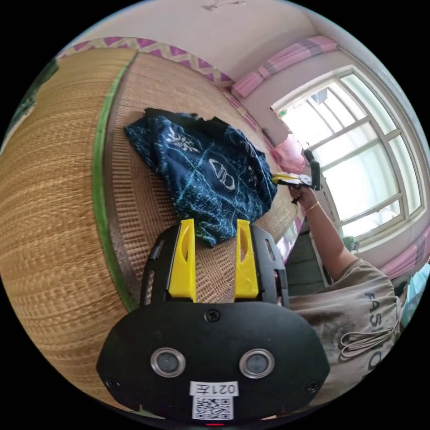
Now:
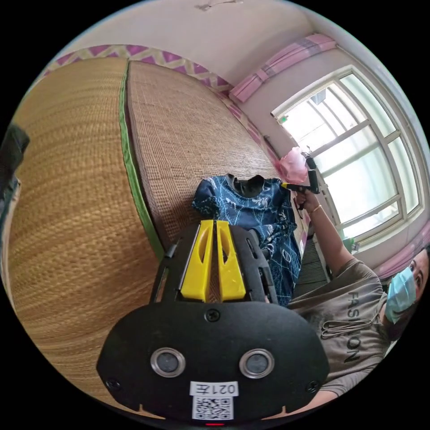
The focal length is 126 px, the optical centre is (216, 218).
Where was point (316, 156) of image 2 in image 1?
[314, 150]
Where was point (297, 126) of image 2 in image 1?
[296, 122]
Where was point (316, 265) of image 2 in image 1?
[310, 265]
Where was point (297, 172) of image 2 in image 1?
[293, 160]
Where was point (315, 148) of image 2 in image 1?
[313, 143]
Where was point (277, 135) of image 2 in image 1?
[275, 128]
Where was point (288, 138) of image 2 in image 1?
[286, 131]
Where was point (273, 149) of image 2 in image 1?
[269, 140]
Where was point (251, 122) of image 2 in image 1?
[251, 115]
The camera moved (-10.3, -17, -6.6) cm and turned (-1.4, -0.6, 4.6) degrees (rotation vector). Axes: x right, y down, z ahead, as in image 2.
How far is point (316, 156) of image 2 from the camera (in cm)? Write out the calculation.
In image 1: (314, 150)
Lens distortion: too large to triangulate
Depth ≈ 114.8 cm
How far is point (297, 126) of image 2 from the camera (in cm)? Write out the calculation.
In image 1: (296, 122)
Lens distortion: too large to triangulate
Depth ≈ 116.4 cm
